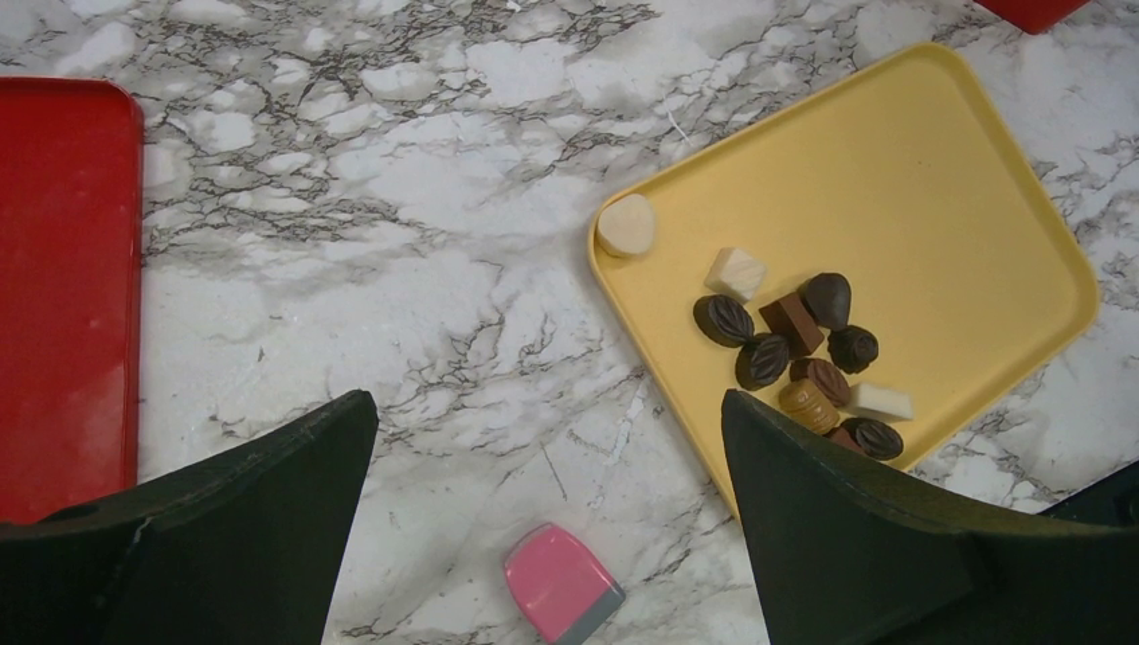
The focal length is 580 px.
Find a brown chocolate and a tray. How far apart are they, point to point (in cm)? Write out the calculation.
Brown chocolate: at (785, 315), depth ≈ 32.3 cm
Tray: at (880, 188), depth ≈ 37.2 cm
Offset across the image ≈ 11.5 cm
Depth offset = 37.2 - 32.3 = 4.9 cm
Straight-line distance = √(offset across the image² + depth offset²) = √(11.5² + 4.9²) = 12.5 cm
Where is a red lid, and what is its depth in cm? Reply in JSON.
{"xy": [69, 120], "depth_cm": 27.9}
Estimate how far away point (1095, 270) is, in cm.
40.5
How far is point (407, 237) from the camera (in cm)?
30.7
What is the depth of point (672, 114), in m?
0.352
